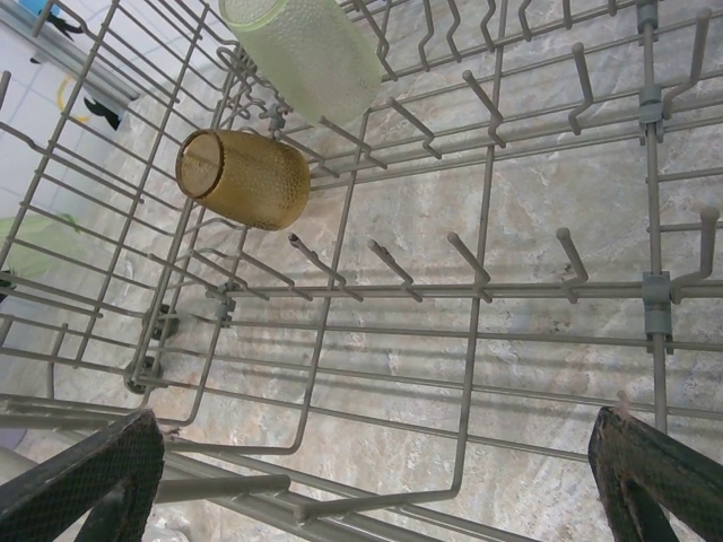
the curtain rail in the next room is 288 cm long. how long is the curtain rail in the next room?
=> the curtain rail in the next room is 288 cm long.
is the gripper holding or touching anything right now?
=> no, there's nothing between the gripper's fingers.
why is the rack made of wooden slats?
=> it isn't, it's made of wire
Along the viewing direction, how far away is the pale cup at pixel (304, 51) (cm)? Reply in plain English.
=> Estimated at 29.2cm.
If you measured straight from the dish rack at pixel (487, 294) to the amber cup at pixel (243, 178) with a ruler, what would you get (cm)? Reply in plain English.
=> Somewhere around 17.9cm.
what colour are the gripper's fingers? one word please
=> black
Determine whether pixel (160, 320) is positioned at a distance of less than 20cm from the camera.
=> no
